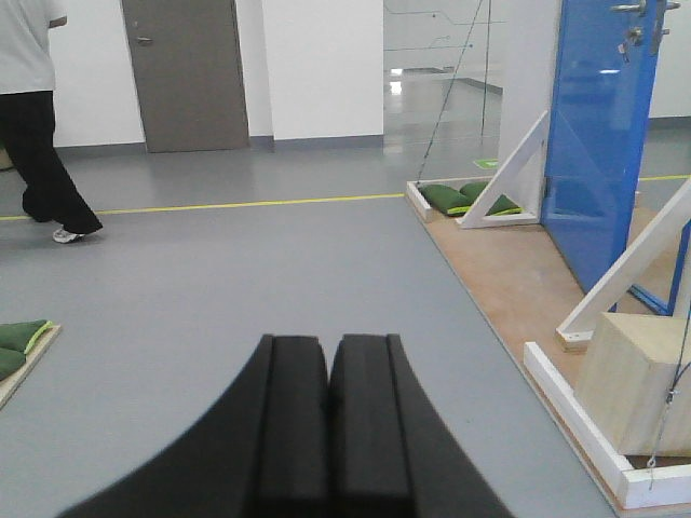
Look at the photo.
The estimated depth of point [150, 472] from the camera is 8 centimetres.
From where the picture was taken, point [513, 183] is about 295 centimetres away.
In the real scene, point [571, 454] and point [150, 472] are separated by 143 centimetres, point to point.
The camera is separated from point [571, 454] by 128 centimetres.
